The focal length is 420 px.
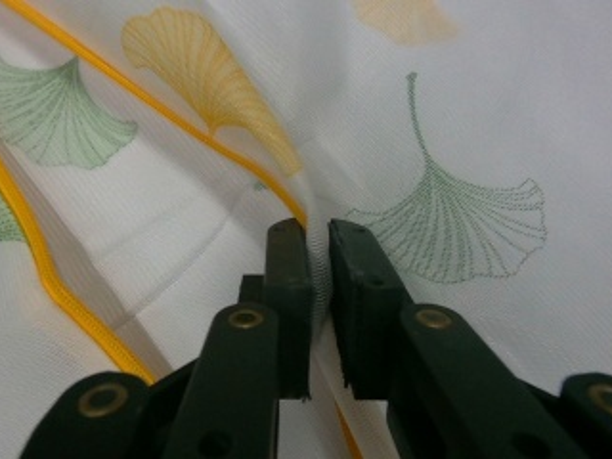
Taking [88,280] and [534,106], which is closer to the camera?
[88,280]

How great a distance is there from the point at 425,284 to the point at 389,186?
0.034m

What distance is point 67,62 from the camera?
4.61 inches

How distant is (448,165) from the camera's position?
0.456 ft

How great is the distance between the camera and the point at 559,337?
13.0cm

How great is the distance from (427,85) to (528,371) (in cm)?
9.6

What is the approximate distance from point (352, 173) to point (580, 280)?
0.079 m

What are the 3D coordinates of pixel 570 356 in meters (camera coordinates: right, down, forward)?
(0.079, 0.038, 0.129)

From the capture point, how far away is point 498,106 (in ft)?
0.470

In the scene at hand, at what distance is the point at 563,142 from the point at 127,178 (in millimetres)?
138

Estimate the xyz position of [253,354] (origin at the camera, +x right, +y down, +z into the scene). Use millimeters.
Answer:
(-8, 18, 61)

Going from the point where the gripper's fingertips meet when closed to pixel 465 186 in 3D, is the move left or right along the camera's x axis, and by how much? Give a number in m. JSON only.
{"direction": "right", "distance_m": 0.050}

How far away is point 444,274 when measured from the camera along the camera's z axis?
0.133 metres

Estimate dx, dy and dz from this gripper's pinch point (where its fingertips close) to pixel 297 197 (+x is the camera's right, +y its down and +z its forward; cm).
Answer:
(-0.4, -1.5, 0.0)

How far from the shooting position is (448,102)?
0.468ft

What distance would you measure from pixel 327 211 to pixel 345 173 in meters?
0.014

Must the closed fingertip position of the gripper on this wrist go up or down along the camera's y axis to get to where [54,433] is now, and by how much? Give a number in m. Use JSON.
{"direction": "down", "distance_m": 0.019}

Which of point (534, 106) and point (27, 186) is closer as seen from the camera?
point (27, 186)

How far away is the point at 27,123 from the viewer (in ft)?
0.416

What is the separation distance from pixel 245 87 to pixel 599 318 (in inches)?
4.98

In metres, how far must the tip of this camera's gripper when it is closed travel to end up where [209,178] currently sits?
0.036

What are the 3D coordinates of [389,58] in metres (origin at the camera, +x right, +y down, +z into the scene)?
(0.028, -0.058, 0.141)

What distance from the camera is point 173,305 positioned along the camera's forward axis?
10.5 centimetres

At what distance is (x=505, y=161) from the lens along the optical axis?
140 mm
